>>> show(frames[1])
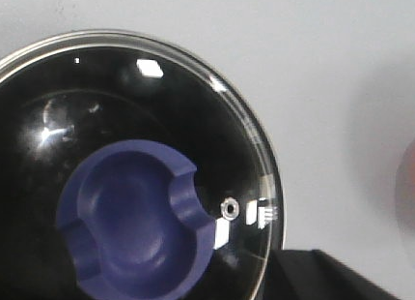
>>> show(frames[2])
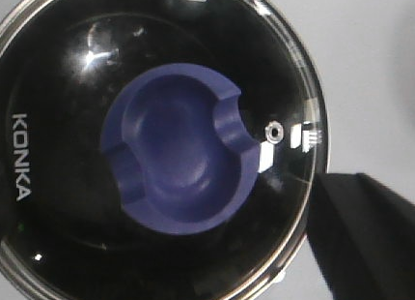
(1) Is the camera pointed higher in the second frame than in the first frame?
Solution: No.
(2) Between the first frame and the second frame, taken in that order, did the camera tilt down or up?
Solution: Down.
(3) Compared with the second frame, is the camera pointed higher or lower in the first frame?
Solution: Higher.
